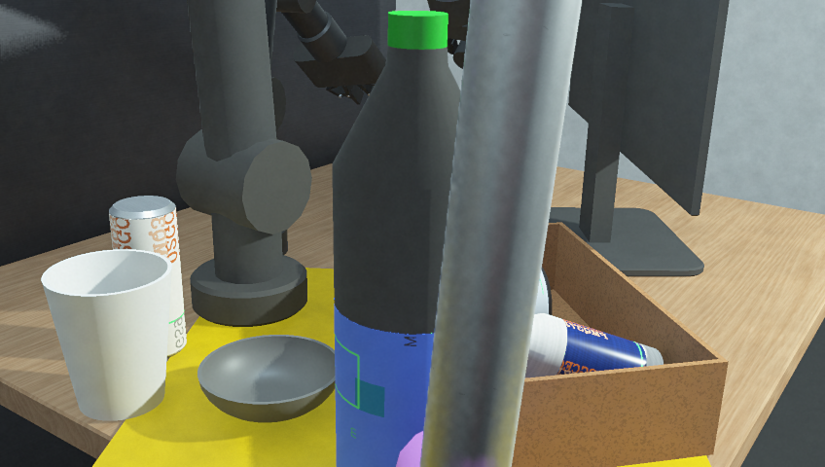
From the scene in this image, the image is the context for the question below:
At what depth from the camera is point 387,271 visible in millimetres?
422

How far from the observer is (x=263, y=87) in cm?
74.1

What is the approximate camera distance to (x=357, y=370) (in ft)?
1.48

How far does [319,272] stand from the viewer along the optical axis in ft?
2.99

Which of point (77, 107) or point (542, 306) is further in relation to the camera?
point (77, 107)

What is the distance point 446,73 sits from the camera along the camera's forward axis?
421 millimetres

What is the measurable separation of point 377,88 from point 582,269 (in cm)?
43.0

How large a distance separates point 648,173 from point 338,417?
50.5cm

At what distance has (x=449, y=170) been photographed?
1.346ft

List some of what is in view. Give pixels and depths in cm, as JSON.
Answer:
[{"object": "bottle", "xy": [392, 242], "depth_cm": 41.6}, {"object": "monitor", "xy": [644, 122], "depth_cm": 87.6}]

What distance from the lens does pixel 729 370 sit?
72.8 cm

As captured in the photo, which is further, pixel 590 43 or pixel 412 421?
pixel 590 43

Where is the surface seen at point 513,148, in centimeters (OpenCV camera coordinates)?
(3.8, -3.2, 31.8)

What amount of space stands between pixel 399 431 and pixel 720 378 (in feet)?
0.84

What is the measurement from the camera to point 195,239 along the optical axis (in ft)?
3.31

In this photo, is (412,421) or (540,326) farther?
(540,326)

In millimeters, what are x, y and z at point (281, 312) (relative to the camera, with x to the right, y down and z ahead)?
(-123, 74, 790)

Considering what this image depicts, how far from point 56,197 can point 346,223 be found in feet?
2.28
